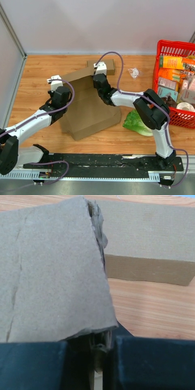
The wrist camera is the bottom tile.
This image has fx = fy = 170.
**How much does the wrist need to advance for the fingertips to be even with the small closed cardboard box at x=149, y=239 in inches? Answer in a sentence.**
The approach depth from the fingertips to the small closed cardboard box at x=149, y=239 is about 4.4 in.

**Operator check: the small closed cardboard box at x=149, y=239 left or right of TCP? Answer in a sentence.**
In this image, the small closed cardboard box at x=149, y=239 sits on the gripper's right.

